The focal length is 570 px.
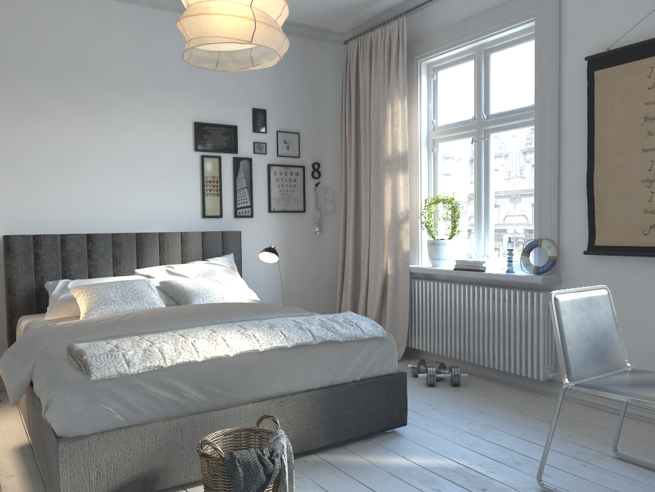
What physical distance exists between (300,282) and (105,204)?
1.78 metres

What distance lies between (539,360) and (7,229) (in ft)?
11.8

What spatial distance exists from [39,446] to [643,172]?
3.30 metres

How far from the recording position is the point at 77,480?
2.07 metres

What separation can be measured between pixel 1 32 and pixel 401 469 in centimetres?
371

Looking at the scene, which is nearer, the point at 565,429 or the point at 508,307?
the point at 565,429

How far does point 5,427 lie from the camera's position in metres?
3.11

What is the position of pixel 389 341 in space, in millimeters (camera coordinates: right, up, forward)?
(318, -432, 2896)

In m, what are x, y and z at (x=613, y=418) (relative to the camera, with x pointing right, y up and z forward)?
(1.57, -0.89, 3.11)

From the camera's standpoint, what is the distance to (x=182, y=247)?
14.2ft

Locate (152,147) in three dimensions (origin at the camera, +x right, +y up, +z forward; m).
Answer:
(-1.34, 0.83, 4.35)

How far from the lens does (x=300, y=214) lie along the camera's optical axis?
16.7 feet

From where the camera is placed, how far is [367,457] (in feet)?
8.62

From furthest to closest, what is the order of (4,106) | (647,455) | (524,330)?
1. (4,106)
2. (524,330)
3. (647,455)

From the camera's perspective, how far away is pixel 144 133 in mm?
4307

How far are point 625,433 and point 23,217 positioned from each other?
3.91 metres

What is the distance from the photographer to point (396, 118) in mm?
4392

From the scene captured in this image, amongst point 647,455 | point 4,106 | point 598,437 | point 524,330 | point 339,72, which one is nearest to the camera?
point 647,455

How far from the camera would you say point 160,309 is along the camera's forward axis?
3241 mm

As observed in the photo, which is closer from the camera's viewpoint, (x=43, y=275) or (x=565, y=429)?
(x=565, y=429)

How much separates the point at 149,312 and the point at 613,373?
7.63 ft

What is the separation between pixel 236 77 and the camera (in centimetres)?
470
